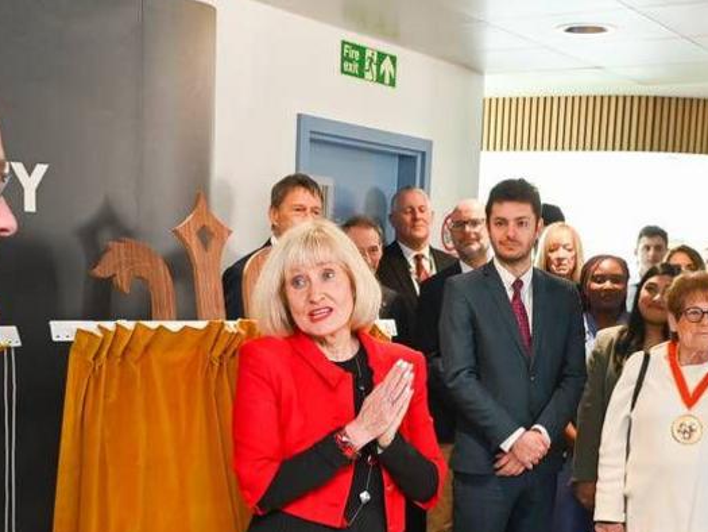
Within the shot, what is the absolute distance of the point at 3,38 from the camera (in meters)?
2.47

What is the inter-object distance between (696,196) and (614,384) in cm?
935

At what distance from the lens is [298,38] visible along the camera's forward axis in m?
5.49

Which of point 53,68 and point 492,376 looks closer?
point 53,68

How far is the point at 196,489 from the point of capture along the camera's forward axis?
7.77 feet

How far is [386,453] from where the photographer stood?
2.31 m

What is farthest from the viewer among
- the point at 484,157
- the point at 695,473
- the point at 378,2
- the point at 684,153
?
the point at 484,157

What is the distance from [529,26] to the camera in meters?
5.70

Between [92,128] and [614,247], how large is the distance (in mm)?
10362

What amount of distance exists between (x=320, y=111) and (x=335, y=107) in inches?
5.2

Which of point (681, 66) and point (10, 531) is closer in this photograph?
point (10, 531)

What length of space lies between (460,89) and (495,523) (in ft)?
13.6

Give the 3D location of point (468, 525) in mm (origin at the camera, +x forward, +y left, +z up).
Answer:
(3245, -372, -842)

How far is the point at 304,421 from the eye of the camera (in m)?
2.29

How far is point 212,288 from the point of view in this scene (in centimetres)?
245

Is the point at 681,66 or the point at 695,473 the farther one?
the point at 681,66

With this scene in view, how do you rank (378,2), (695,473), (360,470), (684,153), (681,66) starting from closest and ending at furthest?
(360,470) → (695,473) → (378,2) → (681,66) → (684,153)

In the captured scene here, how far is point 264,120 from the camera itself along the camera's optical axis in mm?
5293

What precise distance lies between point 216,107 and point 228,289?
56.5 inches

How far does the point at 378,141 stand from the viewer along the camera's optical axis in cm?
604

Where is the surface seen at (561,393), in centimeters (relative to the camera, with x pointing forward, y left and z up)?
(332, -68, -42)

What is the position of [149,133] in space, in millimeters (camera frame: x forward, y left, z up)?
(2710, 545, 350)

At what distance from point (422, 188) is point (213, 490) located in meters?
4.21
